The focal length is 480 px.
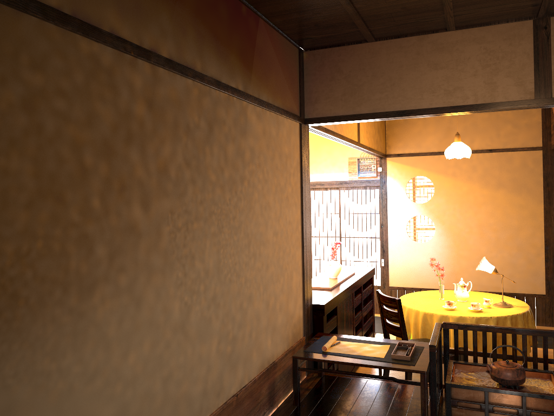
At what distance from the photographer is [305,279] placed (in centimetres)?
382

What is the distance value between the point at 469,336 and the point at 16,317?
13.6 ft

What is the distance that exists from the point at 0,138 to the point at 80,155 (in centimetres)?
31

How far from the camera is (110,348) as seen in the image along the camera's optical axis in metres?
1.79

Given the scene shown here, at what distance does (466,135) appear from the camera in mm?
7034

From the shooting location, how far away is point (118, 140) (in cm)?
186

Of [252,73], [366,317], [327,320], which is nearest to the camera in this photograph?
[252,73]

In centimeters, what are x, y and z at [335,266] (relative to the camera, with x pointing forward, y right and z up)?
(504, 62, -76)

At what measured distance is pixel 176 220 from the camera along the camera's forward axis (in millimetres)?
2211

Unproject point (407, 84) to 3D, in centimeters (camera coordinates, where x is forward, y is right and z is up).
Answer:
(358, 97, 82)

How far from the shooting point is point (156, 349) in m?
2.05

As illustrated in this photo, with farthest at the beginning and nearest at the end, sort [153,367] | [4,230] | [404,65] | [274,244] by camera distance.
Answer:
[404,65], [274,244], [153,367], [4,230]

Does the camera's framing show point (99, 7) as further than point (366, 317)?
No

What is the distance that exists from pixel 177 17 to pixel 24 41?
908 mm

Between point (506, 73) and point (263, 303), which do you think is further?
point (506, 73)

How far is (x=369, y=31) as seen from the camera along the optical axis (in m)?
3.45

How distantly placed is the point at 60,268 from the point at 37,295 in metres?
0.12

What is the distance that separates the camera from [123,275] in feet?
6.14

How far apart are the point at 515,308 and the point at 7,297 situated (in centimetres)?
476

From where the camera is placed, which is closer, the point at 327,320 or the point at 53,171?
the point at 53,171

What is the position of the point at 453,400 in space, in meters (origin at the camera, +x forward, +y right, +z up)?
(2.83, 1.04, -1.22)

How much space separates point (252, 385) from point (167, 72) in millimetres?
1889

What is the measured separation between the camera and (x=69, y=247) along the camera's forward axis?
5.33 ft
